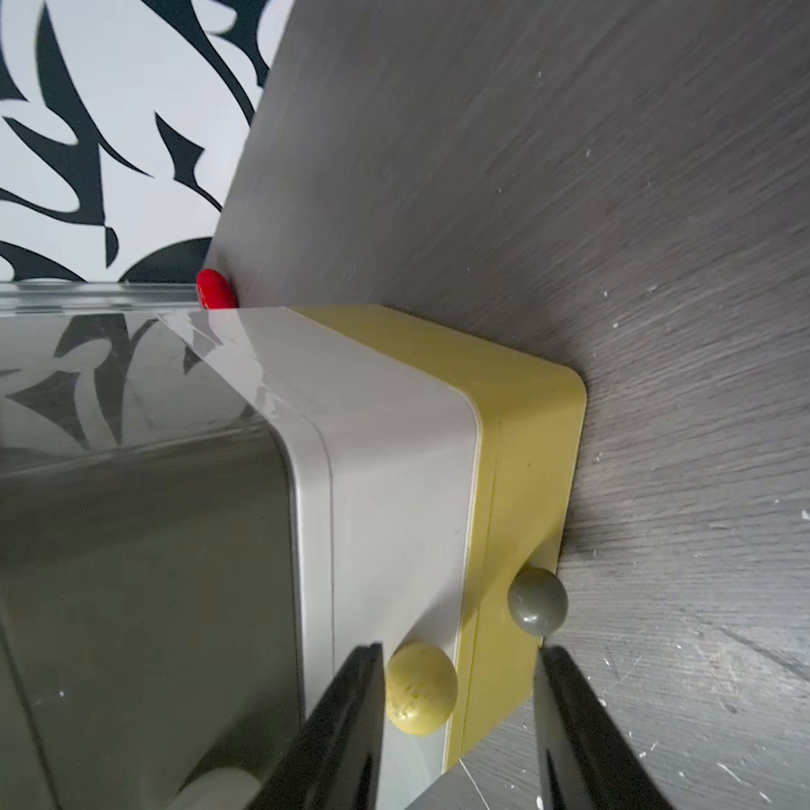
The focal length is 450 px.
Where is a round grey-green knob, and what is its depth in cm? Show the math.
Position in the image: (537, 595)
Endpoints: (511, 583), (564, 619)
Span in pixels = sqrt((564 - 511)**2 + (619 - 583)**2) = 64 px
Physical span ~ 2.8 cm
Depth = focal length * physical span / span in pixels = 450 * 2.8 / 64 = 19.7 cm
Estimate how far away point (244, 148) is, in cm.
51.6
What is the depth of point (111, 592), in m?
0.097
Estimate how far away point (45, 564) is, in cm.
8.9
